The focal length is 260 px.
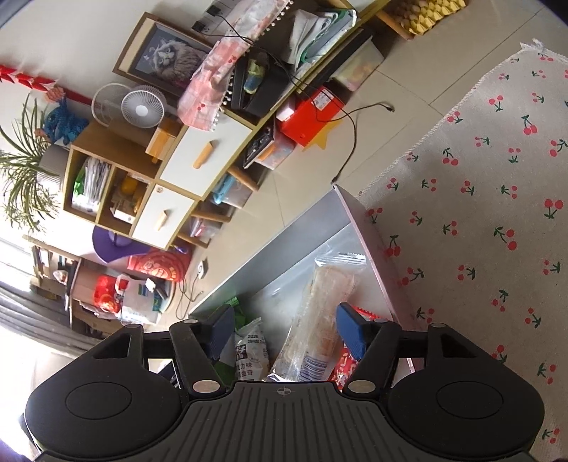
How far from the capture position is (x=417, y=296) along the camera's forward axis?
0.161 meters

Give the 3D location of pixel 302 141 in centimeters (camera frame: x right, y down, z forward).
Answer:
(6.3, -37.0, 89.8)

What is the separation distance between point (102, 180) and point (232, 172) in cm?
53.7

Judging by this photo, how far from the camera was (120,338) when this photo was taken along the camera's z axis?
0.072 metres

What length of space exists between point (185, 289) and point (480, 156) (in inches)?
56.77

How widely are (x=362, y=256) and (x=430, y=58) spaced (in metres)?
0.778

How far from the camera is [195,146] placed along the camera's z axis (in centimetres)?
84.3

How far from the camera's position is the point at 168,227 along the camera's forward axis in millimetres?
1110

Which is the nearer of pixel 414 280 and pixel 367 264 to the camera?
pixel 414 280

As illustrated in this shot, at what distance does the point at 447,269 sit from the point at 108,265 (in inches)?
80.50

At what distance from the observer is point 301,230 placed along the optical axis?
227mm

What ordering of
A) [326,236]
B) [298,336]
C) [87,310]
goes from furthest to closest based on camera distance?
[87,310] > [326,236] > [298,336]

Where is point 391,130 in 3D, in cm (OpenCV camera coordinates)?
(28.6, -31.0, 62.7)

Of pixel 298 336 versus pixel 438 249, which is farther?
pixel 298 336

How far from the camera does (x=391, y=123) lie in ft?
2.076

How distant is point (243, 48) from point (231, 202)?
2.107ft

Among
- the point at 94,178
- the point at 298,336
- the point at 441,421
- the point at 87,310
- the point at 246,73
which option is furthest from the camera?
the point at 87,310

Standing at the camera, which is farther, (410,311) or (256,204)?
(256,204)

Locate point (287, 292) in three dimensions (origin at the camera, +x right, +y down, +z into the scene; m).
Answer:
(0.003, 0.046, 0.256)

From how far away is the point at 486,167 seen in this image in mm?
141

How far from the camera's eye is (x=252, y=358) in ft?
0.728

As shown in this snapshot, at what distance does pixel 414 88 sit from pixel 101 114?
116.6cm

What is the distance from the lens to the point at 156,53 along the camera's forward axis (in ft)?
2.380
